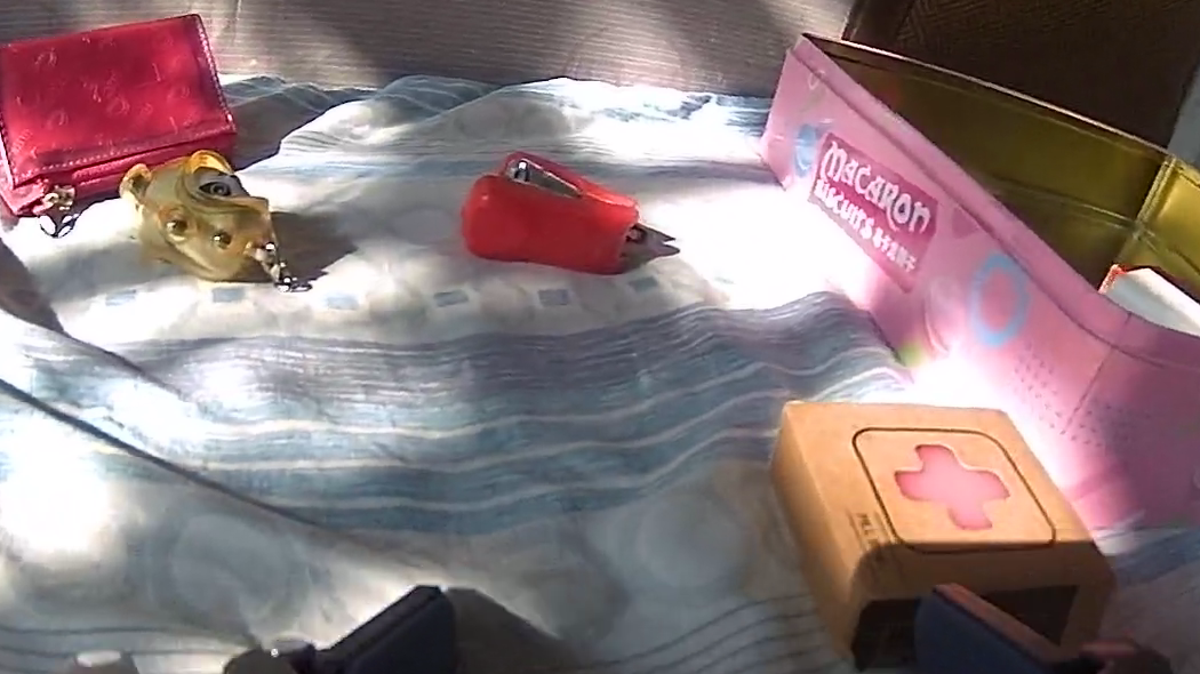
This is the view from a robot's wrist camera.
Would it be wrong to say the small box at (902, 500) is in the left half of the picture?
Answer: yes
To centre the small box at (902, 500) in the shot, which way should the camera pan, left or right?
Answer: right
